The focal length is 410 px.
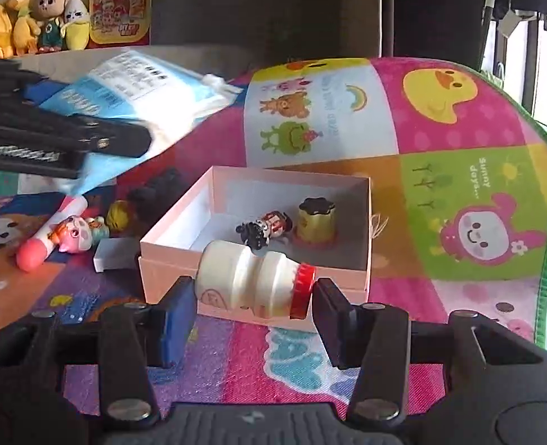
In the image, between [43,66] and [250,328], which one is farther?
[43,66]

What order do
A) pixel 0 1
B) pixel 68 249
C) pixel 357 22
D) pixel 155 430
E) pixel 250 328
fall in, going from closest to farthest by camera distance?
pixel 155 430 < pixel 250 328 < pixel 68 249 < pixel 357 22 < pixel 0 1

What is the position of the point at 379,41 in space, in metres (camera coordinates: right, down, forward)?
(0.219, -0.363, 0.780)

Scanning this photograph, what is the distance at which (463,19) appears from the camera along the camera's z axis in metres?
0.910

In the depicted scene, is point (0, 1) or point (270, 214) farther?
point (0, 1)

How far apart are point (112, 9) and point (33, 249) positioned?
1.194 meters

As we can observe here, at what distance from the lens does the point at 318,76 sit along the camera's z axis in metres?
0.608

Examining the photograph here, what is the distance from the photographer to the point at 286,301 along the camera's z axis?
13.2cm

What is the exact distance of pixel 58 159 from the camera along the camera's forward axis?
150 millimetres

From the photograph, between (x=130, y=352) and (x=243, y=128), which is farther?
(x=243, y=128)

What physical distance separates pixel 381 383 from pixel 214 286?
0.076 m

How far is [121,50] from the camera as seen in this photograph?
3.867ft

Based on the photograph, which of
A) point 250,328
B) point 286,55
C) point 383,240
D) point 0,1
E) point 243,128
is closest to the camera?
point 250,328

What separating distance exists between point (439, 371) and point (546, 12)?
4.893ft

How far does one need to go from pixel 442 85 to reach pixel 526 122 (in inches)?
5.51

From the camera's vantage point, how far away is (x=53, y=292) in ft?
1.249

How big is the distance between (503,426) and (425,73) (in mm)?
615

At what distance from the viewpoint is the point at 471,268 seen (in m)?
0.446

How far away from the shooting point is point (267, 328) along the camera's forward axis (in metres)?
0.358

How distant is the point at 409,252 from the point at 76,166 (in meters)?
0.404

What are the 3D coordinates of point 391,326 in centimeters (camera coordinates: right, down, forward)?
(2.6, 2.3, 8.8)

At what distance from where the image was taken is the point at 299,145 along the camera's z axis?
0.540m

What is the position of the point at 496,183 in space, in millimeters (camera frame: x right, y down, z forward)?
(296, -46, 499)
